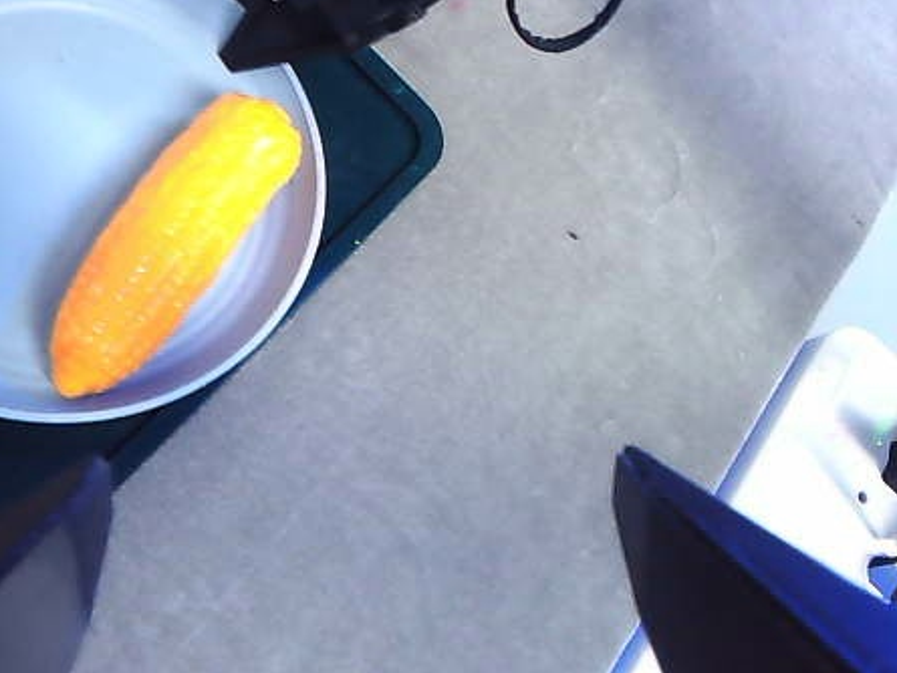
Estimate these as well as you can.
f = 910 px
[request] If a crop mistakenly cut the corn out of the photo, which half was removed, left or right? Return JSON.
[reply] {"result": "left"}
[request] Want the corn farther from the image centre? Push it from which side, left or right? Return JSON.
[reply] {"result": "right"}
